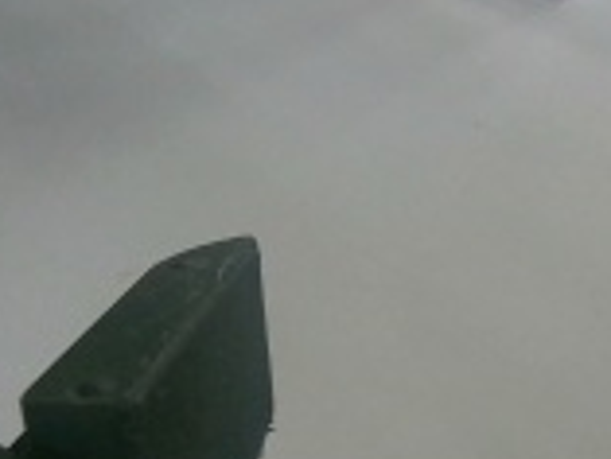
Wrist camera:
camera to the spot at pixel x=215, y=145 distance pls
Give it in inches. Roughly is fine. Digits only. 11
What's the depth of the spot at pixel x=426, y=83 in this frame (inches)? Roughly is fine. Digits only. 11
distance from camera to the spot at pixel x=593, y=422 (inches)? Roughly is fine. Digits only. 7
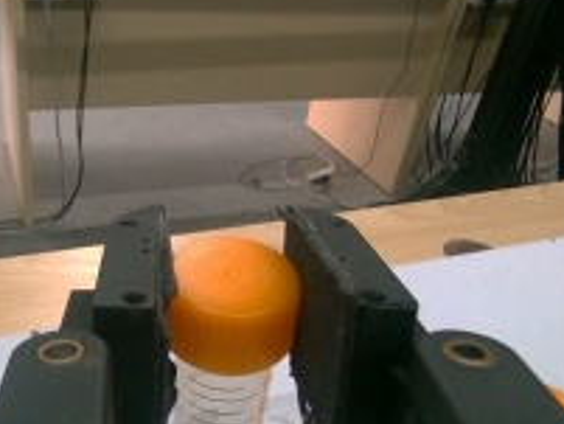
camera to the spot at pixel x=43, y=310 distance pls
Give it in inches. Roughly is fine. Digits only. 14
What's the depth of the orange-capped tube @ x=223, y=377 in this frame (inches)? Roughly is fine. Digits only. 4
distance from camera to the spot at pixel x=18, y=46 (inches)? Roughly is fine. Digits only. 52
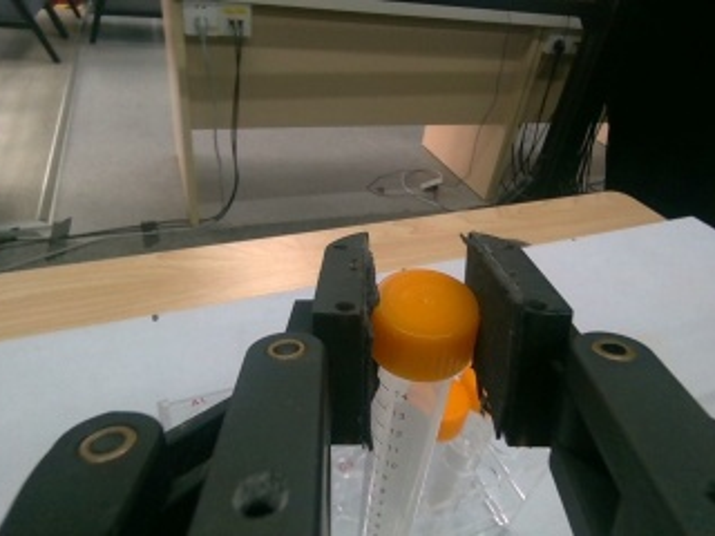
camera to the orange-capped tube @ x=425, y=324 distance pls
Give it in inches. Roughly is fine. Digits only. 4
What's the depth of the spot at pixel x=470, y=396 in this frame (inches)? Roughly is fine. Digits only. 6
distance from camera to the spot at pixel x=119, y=273 (inches)? Roughly is fine. Digits only. 16
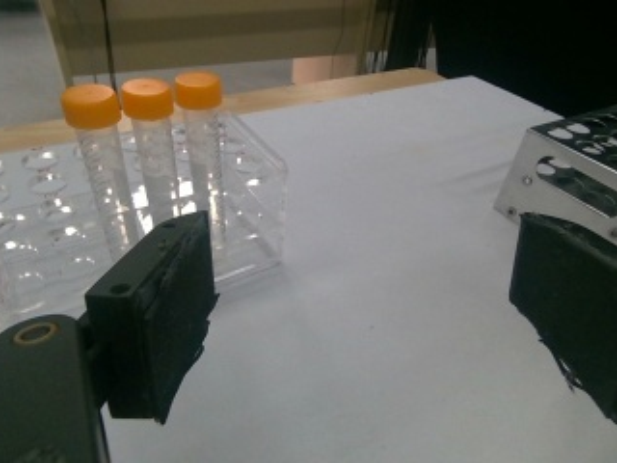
camera to the spot at pixel x=70, y=157 distance pls
Give it in inches. Roughly is fine. Digits only. 9
What's the depth of the spot at pixel x=330, y=201 in this frame (inches)? Roughly is fine. Digits only. 13
distance from camera to the spot at pixel x=575, y=392 (inches)? Roughly is fine. Digits only. 9
